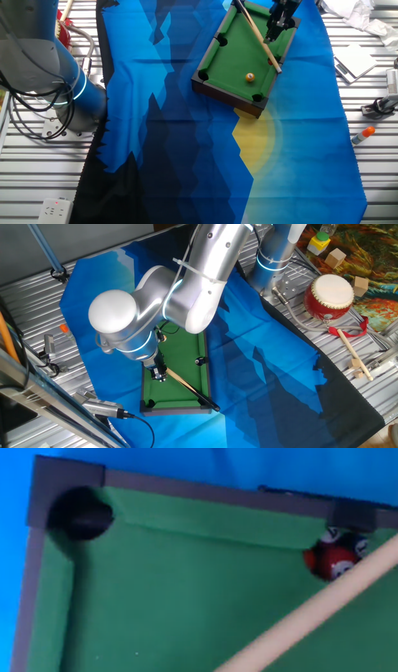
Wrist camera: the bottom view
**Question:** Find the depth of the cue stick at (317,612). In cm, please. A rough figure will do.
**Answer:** Relative to the camera, the cue stick at (317,612) sits at a depth of 32 centimeters.

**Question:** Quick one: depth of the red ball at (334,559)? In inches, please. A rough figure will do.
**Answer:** The red ball at (334,559) sits 14 inches from the camera.

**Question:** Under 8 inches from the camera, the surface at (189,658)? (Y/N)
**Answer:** N

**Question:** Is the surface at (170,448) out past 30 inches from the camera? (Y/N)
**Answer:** N

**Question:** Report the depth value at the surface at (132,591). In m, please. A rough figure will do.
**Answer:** The z-distance from the camera to the surface at (132,591) is 0.34 meters.

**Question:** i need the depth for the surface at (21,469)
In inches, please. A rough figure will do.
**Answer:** Measured from the camera, the surface at (21,469) is 15 inches away.

